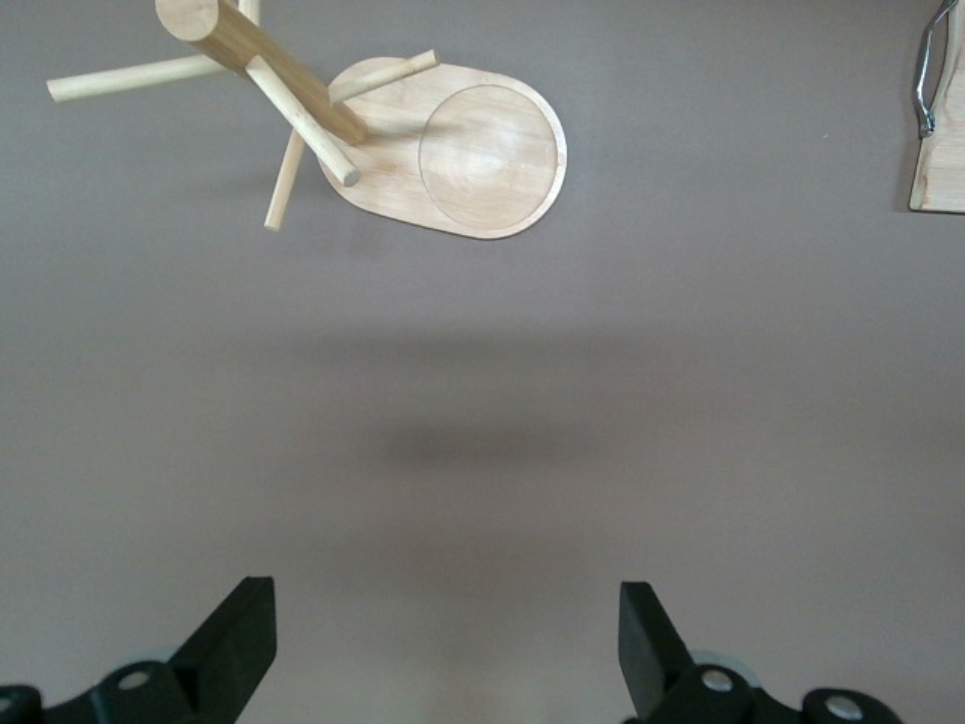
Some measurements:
Does reaching the wooden peg at (213, 26) mean moving the hand left or right?
Answer: Left, no doubt.
From the gripper's perspective, how far above or below its aim is the light wooden board at (460, 154)?
Answer: Target offset 22 centimeters up.
What's the distance from my viewpoint to the light wooden board at (460, 154)?
Answer: Around 50 centimeters.
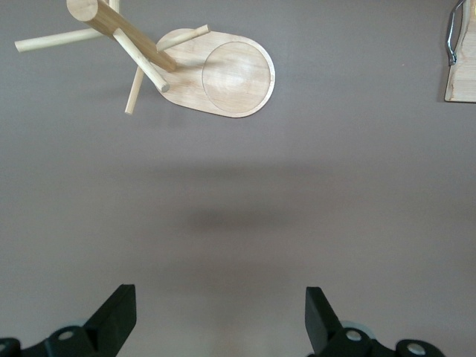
Does reaching the wooden peg at (94, 13) mean moving the hand left or right?
Answer: Left, no doubt.
From the gripper's perspective, how far above or below its aim is the light wooden board at (224, 76)?
Answer: Target offset 22 centimeters up.
What's the distance from my viewpoint to the light wooden board at (224, 76)?
Answer: Around 50 centimeters.
